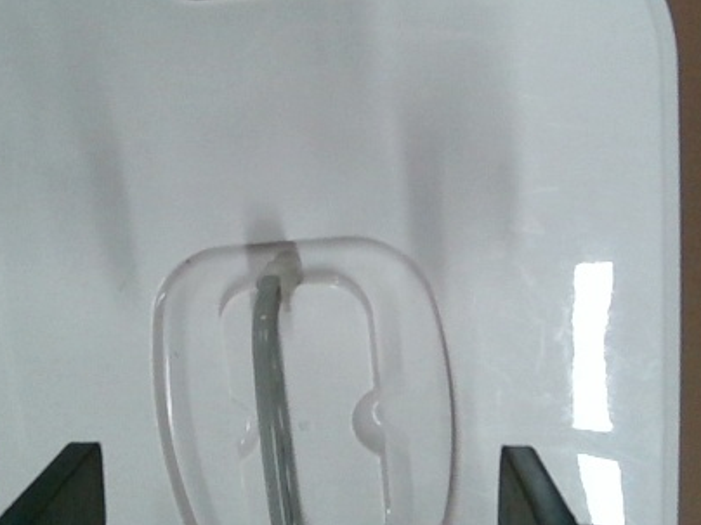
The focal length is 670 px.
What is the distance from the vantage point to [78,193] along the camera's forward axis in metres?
0.206

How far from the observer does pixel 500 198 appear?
196 mm

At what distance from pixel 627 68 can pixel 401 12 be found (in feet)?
0.211

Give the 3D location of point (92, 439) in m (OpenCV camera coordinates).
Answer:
(-0.087, 0.060, 0.230)

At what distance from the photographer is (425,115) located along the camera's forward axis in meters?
0.191

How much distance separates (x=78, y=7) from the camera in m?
0.190

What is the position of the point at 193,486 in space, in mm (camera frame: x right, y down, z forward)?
(-53, 76, 231)

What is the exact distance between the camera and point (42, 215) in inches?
8.23

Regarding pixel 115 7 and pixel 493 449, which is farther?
pixel 493 449

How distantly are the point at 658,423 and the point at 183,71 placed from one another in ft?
0.590

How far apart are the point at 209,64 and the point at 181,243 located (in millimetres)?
55

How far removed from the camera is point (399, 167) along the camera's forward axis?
19.6cm

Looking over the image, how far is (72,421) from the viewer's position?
0.749 ft

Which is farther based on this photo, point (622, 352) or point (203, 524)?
point (203, 524)

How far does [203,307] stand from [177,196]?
0.036 meters

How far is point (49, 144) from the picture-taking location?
202mm

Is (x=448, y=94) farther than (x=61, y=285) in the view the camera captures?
No

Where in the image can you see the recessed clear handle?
(285, 454)
